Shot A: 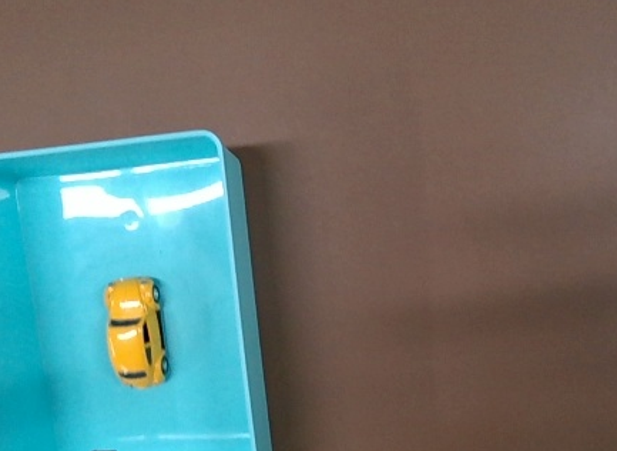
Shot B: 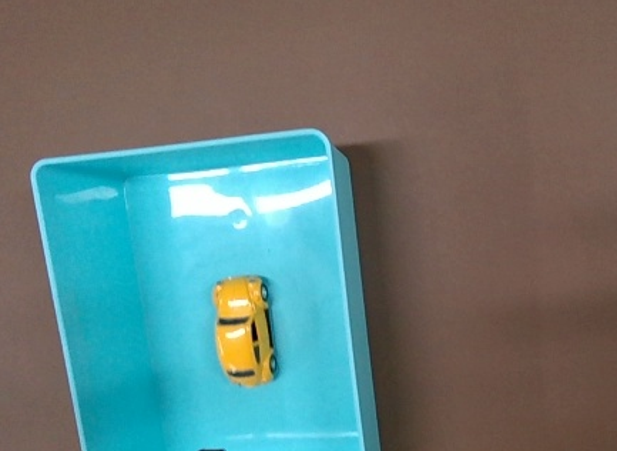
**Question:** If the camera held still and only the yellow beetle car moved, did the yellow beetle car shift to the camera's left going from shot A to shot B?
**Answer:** No

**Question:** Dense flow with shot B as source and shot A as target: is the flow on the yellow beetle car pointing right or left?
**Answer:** Left

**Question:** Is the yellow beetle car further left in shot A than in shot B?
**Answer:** Yes

